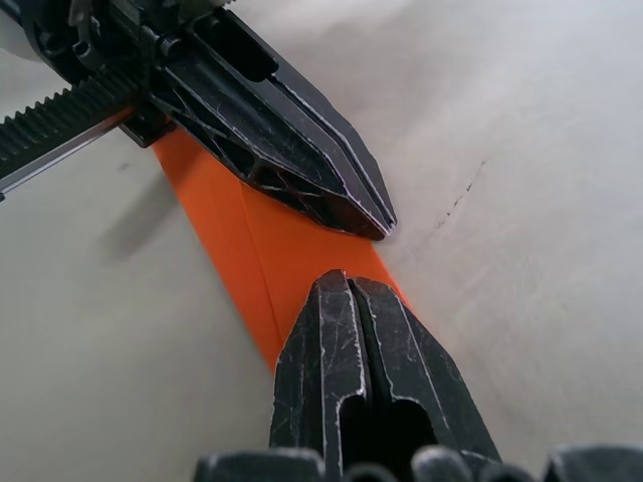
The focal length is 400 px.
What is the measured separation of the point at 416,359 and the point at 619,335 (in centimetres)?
5.8

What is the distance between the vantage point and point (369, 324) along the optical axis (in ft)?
0.233

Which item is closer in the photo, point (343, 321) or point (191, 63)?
point (343, 321)

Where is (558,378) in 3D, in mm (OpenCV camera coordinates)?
(53, 31, 87)

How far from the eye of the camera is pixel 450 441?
0.175ft

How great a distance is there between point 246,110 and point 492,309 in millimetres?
80

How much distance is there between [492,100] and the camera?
0.128 metres

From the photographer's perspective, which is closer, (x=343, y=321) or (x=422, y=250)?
(x=343, y=321)

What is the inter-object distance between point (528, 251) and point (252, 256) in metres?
0.073

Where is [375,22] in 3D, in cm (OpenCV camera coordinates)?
(2.1, -8.5, 15.3)

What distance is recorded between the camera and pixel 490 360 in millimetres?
91

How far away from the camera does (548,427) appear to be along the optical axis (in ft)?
0.270

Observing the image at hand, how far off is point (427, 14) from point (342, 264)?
11.0 cm

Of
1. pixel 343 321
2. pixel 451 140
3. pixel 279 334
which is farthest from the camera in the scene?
pixel 451 140

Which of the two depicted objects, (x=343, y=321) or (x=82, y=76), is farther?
(x=82, y=76)

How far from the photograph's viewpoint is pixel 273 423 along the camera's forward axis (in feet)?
0.186

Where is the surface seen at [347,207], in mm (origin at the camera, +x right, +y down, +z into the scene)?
(7, -8, 104)

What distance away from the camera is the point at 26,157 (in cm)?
9.7

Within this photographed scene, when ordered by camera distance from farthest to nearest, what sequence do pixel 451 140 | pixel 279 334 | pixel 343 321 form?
pixel 451 140 → pixel 279 334 → pixel 343 321

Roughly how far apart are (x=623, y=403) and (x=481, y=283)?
0.038 metres

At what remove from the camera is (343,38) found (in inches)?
5.95

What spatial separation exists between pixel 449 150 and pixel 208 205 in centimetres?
7.7

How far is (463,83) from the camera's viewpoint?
0.435ft
